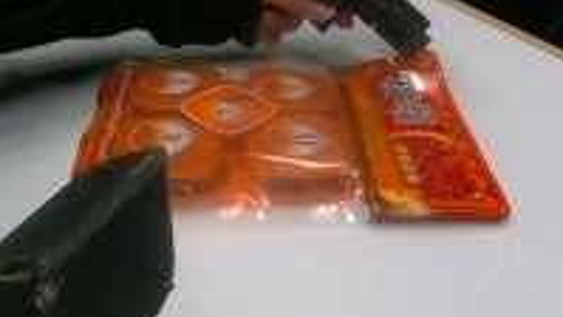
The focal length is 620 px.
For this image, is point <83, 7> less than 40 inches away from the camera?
Yes
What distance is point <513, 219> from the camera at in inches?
In this image, the depth of point <513, 219> is roughly 14.2 inches.
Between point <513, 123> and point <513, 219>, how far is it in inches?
The straight-line distance between point <513, 219> and point <513, 123> is 4.6 inches.
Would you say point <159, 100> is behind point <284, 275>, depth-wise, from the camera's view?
Yes
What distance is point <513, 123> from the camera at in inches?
The camera sees point <513, 123> at a depth of 17.9 inches.
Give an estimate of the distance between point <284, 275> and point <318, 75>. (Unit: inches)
Point <318, 75> lies at a distance from point <284, 275> of about 7.6 inches.
